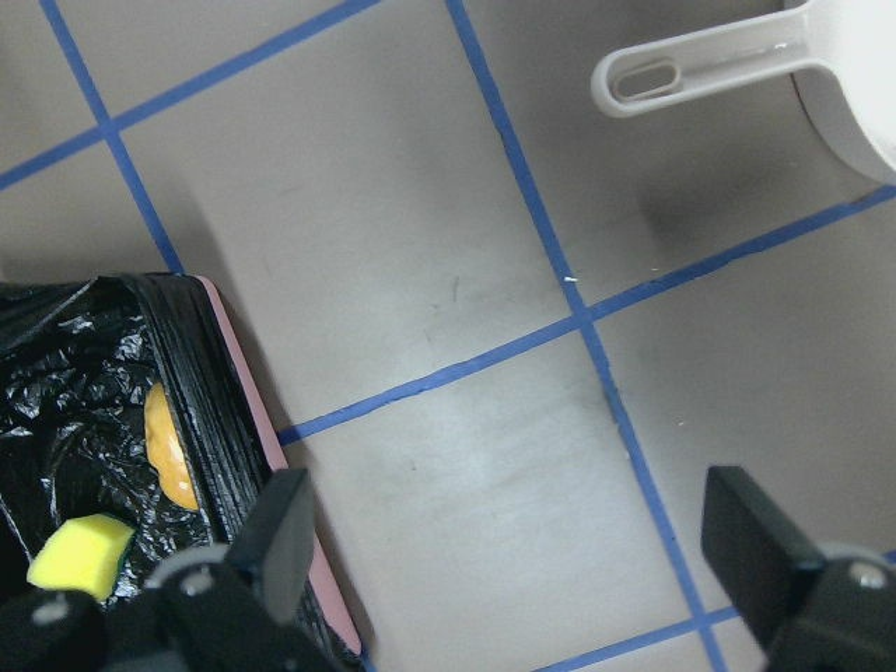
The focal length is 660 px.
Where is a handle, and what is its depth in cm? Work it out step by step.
Pixel: (651, 76)
Edges: (592, 91), (808, 35)
Span in the image = sqrt((808 - 592)^2 + (91 - 35)^2) = 223 px
Actual span: about 13.0 cm
Distance from the camera = focal length * actual span / span in the image = 660 * 13.0 / 223 = 38.5 cm
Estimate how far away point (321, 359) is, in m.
0.435
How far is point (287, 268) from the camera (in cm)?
42.5
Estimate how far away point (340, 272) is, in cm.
42.4
